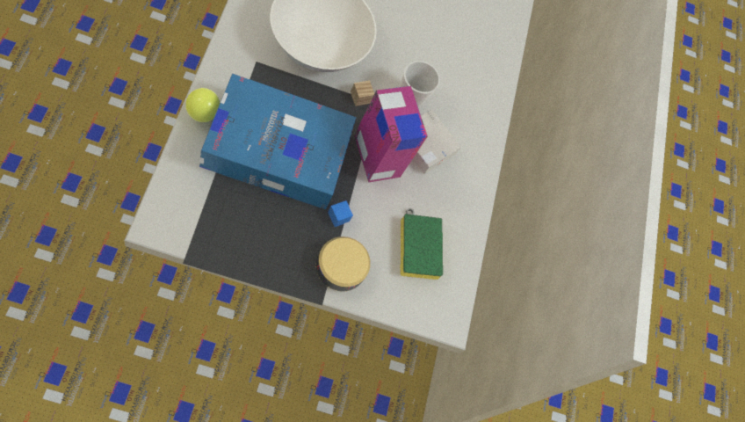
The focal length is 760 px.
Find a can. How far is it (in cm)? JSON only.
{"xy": [343, 264], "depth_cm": 121.2}
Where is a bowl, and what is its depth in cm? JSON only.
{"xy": [323, 32], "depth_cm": 141.1}
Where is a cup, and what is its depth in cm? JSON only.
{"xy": [421, 80], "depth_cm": 138.5}
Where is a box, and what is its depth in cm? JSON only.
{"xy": [390, 134], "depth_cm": 118.3}
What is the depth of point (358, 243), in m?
1.232
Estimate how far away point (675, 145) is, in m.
2.543
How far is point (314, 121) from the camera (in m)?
1.266
